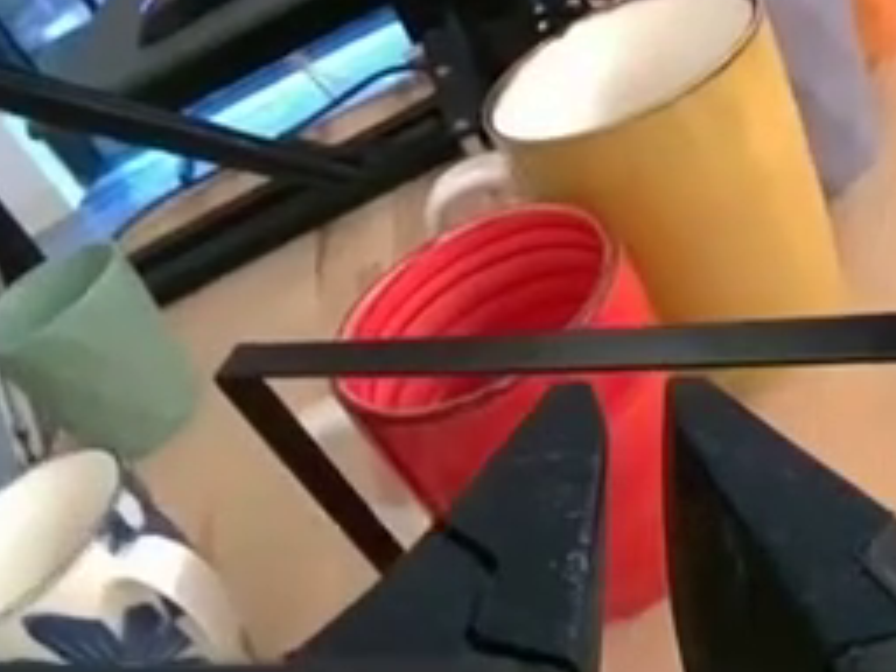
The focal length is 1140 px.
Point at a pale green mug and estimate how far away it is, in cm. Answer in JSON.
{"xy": [75, 337], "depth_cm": 57.9}
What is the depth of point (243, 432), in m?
0.599
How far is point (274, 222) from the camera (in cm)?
76.9
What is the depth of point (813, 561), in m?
0.069
